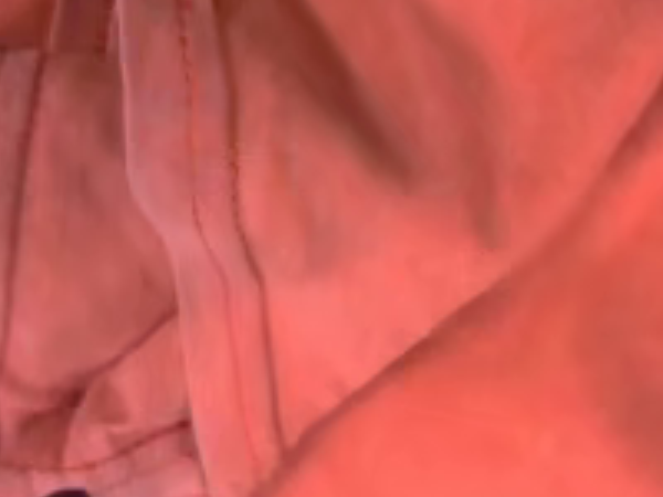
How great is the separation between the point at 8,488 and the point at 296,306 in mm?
67

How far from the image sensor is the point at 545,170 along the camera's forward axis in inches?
6.91

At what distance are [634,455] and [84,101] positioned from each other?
115mm

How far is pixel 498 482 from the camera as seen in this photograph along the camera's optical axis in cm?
19.9

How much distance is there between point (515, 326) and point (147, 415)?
6.5 cm

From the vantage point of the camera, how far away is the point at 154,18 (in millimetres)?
169

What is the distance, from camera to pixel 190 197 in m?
0.171

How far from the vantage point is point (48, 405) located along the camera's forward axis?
203mm

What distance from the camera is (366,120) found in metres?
0.175

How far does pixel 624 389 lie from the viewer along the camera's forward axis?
0.629 feet

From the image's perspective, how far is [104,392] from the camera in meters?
0.197

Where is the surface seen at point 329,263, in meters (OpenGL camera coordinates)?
(0.001, -0.002, -0.176)

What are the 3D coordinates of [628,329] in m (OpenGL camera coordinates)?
(0.053, -0.015, -0.189)

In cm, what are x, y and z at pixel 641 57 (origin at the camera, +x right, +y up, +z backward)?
(5.1, 3.1, -17.0)

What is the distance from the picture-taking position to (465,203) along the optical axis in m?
0.176

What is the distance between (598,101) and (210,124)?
6.2cm
